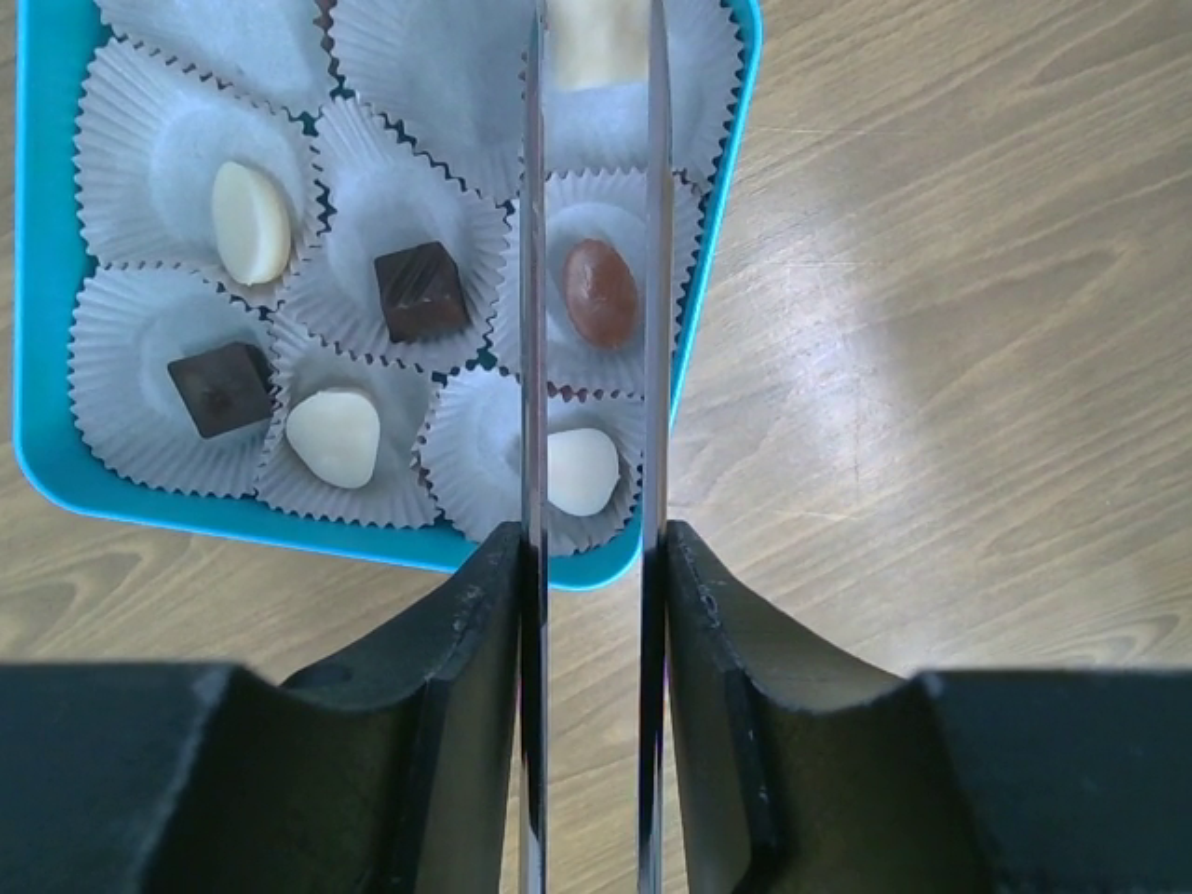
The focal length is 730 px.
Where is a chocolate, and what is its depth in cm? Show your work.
Position in the image: (600, 293)
Endpoints: (597, 238), (603, 348)
Span in pixels = √((603 - 597)² + (348 - 238)²) = 110 px
True span ≈ 3.6 cm
Depth = focal length · true span / span in pixels = 730 · 3.6 / 110 = 23.9 cm
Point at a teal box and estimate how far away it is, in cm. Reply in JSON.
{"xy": [38, 280], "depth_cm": 19.8}
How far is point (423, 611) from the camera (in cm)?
9.8
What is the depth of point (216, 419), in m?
0.240
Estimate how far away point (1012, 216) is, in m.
0.269
